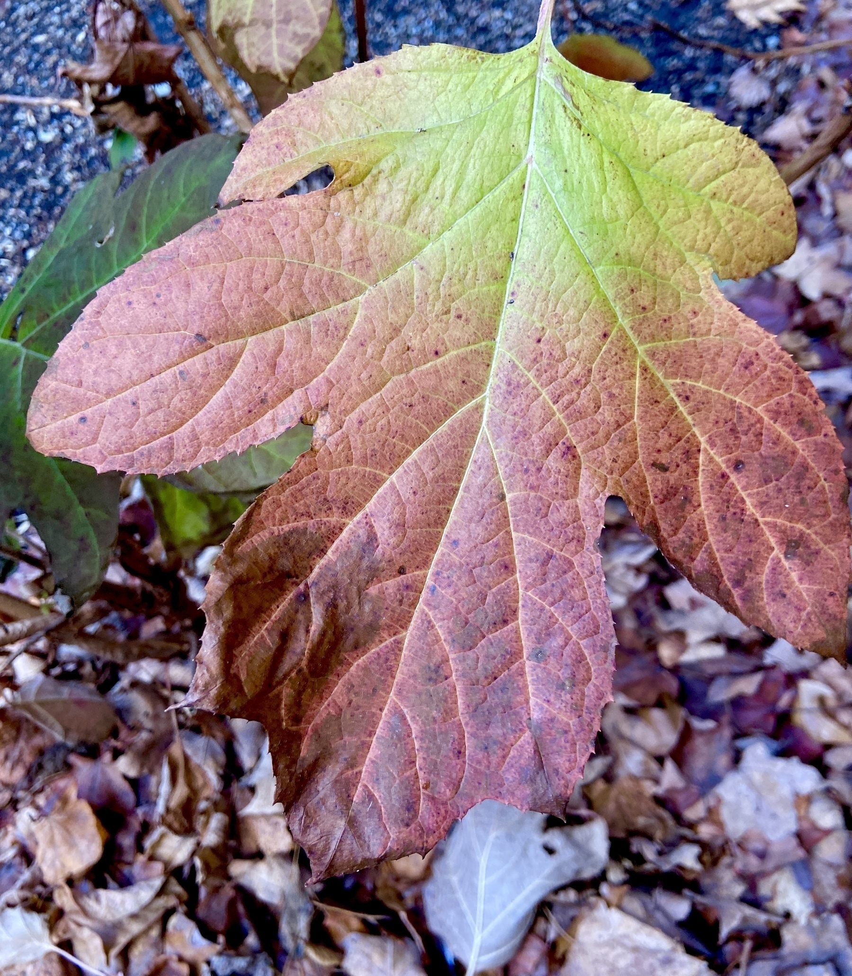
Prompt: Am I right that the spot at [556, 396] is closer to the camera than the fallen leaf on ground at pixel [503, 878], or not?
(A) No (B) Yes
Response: B

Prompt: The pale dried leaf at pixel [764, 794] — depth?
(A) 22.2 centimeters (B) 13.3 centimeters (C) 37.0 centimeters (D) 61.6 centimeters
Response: C

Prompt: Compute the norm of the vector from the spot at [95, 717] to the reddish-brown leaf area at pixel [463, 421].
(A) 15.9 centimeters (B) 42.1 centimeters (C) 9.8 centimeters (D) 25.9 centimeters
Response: D

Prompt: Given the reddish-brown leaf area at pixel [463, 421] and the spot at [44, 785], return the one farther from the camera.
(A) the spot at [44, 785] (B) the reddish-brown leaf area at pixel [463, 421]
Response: A

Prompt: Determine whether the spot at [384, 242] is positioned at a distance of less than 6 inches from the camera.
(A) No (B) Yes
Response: A

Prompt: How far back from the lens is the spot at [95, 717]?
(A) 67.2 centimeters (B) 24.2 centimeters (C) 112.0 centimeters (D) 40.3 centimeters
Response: D

